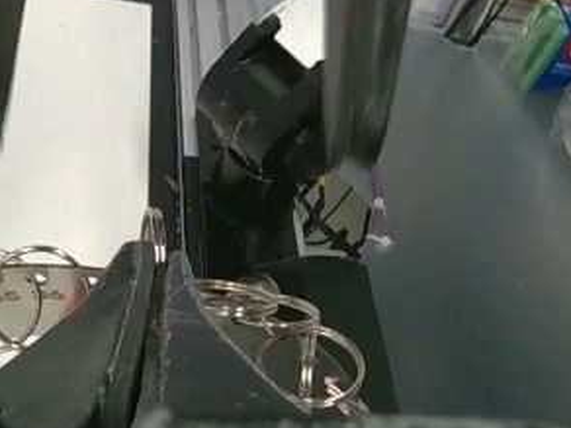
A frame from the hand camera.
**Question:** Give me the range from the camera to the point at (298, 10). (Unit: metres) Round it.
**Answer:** around 0.45 m

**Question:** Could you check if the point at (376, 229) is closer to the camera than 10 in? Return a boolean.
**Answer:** false

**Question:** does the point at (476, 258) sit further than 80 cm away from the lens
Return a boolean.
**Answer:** false

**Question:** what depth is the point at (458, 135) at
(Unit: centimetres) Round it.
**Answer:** around 71 cm

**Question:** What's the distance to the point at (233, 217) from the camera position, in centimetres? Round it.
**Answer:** around 55 cm

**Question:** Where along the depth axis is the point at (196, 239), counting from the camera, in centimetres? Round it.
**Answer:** around 54 cm

